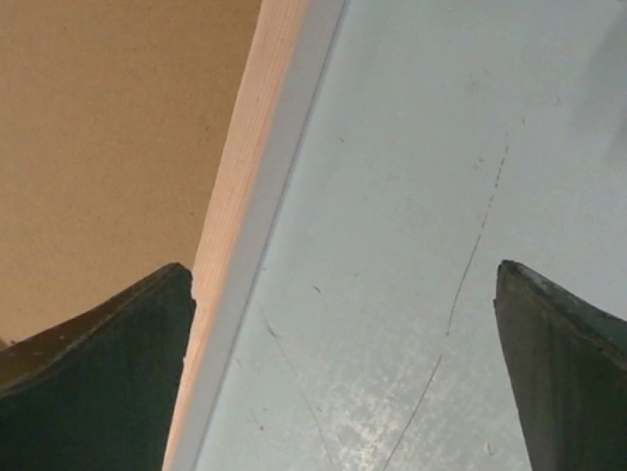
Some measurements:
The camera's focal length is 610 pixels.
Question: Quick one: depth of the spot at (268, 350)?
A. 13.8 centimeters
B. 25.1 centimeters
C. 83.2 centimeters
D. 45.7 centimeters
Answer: B

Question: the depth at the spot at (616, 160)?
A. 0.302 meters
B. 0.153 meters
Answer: B

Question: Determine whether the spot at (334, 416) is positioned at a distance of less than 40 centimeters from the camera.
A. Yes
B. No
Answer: A

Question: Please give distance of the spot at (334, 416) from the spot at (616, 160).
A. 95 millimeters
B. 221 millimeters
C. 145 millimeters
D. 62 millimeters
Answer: C

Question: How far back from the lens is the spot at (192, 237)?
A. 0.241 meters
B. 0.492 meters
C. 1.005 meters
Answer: A

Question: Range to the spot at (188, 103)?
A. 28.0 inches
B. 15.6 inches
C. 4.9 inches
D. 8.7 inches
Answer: D

